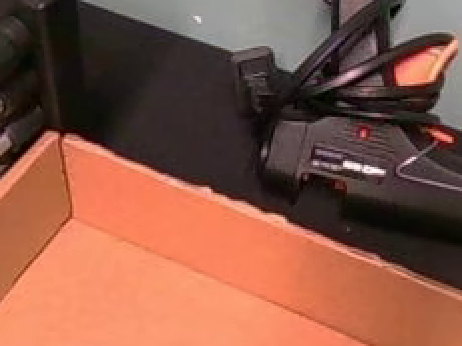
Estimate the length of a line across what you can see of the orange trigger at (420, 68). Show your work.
Actual size ≈ 2.3 cm
Endpoints: (397, 79), (457, 52)
Size in pixels = √((457 − 397)² + (79 − 52)²) = 66 px
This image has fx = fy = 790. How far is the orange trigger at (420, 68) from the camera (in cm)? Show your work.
Distance = focal length × actual size / size in pixels = 790 × 2.3 / 66 = 27.5 cm
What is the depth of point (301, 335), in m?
0.26
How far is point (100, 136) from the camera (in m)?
0.32
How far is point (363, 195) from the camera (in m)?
0.28
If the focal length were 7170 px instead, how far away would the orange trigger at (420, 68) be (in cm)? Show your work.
Distance = focal length × actual size / size in pixels = 7170 × 2.3 / 66 = 249.9 cm
